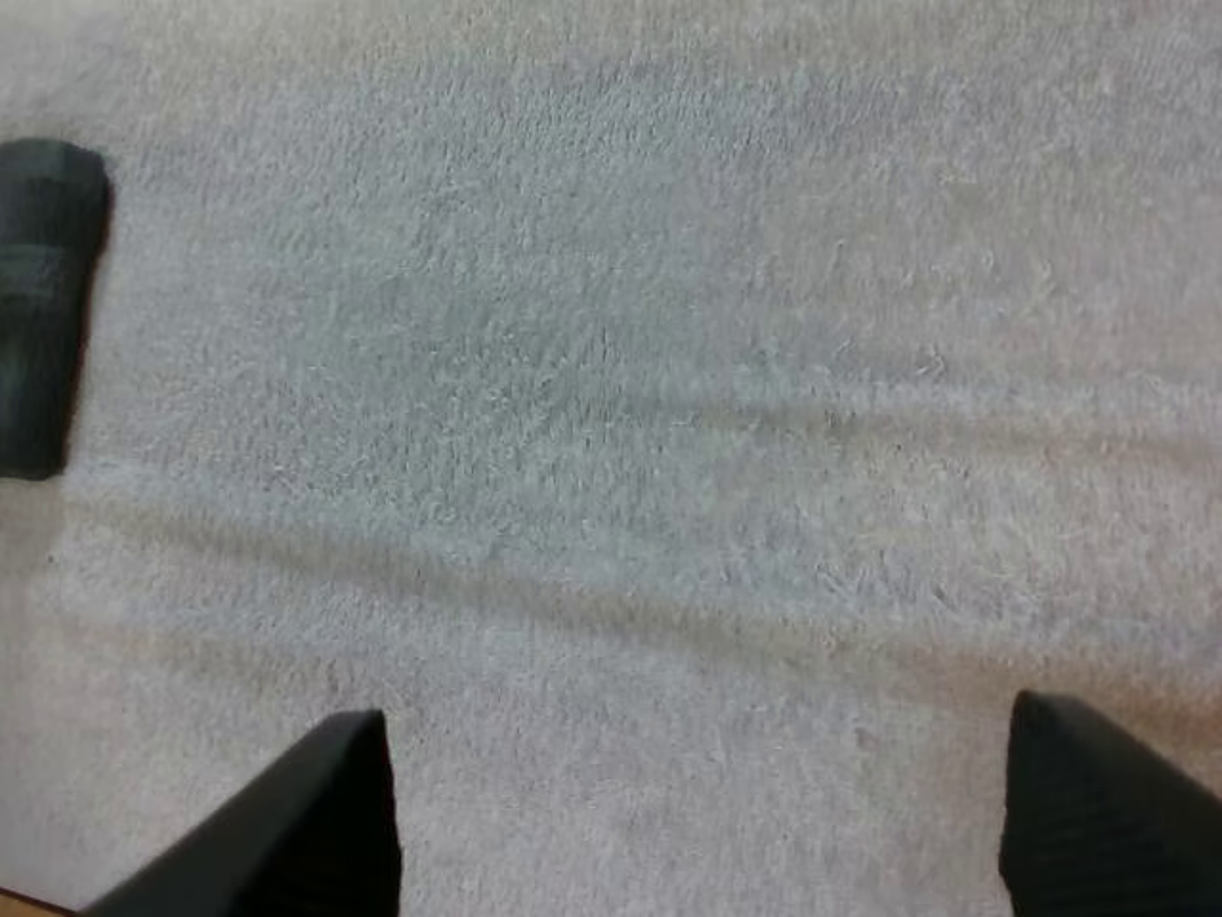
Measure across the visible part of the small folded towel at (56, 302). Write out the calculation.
True size ≈ 15.7 cm
Endpoints: (56, 140), (56, 474)
Apparent size = 474 - 140 = 334 px
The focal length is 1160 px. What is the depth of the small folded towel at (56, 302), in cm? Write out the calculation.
Distance from the camera = focal length · true size / apparent size = 1160 · 15.7 / 334 = 54.5 cm
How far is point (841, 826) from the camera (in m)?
0.353
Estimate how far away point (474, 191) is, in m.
0.478
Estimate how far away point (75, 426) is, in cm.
52.5
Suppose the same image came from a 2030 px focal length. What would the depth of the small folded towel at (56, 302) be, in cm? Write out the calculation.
Distance from the camera = focal length · true size / apparent size = 2030 · 15.7 / 334 = 95.4 cm
